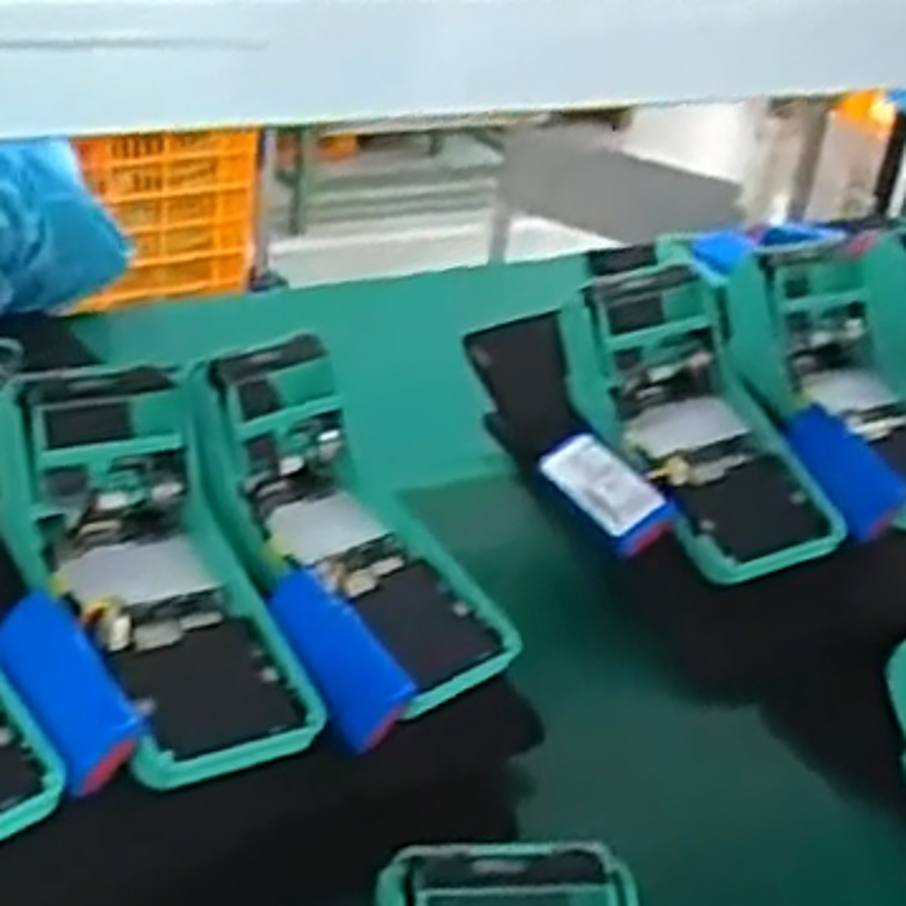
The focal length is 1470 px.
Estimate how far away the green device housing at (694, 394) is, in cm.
75.2
